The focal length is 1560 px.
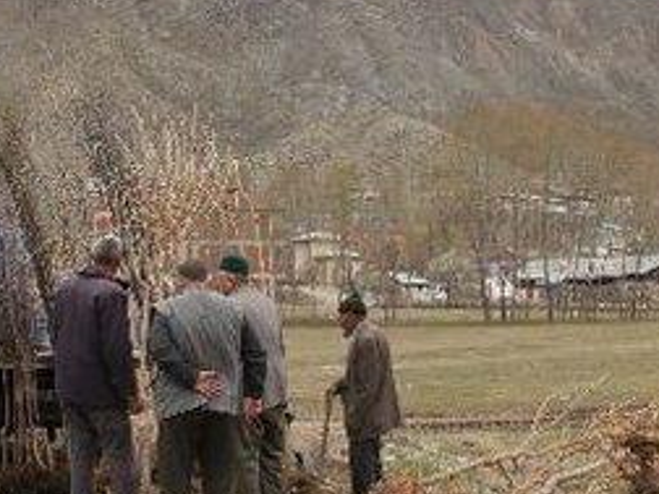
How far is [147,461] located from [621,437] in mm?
3911

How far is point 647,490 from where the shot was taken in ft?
28.2

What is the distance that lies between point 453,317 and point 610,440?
191ft

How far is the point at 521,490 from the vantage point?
908cm

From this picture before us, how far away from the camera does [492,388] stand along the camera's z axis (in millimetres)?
26379

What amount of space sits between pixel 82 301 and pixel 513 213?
2674 inches

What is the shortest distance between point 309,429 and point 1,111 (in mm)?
6737

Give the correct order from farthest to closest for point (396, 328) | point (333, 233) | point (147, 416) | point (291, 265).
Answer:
point (333, 233), point (291, 265), point (396, 328), point (147, 416)

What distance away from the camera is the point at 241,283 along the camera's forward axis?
34.3ft

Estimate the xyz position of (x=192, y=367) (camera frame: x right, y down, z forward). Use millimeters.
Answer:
(-829, 728, 9437)

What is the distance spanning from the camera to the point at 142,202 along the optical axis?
11.8 meters

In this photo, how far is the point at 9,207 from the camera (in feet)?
40.4

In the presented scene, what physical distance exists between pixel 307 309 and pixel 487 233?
10.5 meters

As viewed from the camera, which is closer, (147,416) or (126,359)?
(126,359)

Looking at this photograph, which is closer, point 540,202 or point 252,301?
point 252,301

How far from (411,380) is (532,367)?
4411mm

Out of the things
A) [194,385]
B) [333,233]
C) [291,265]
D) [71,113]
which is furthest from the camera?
[333,233]

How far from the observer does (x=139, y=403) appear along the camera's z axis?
401 inches

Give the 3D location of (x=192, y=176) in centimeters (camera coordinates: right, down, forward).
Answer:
(-105, -54, 1190)

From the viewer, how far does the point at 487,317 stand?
61.9 meters

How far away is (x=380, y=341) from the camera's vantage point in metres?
10.7

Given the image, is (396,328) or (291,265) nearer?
(396,328)

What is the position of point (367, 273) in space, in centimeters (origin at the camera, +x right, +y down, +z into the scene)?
(188, 132, 8006)
